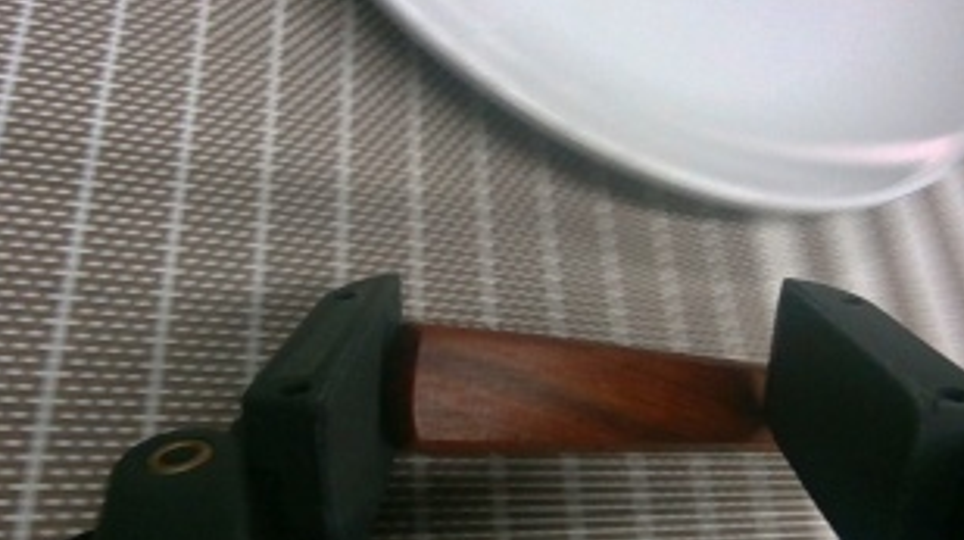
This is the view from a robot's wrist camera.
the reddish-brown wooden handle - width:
1.4 cm
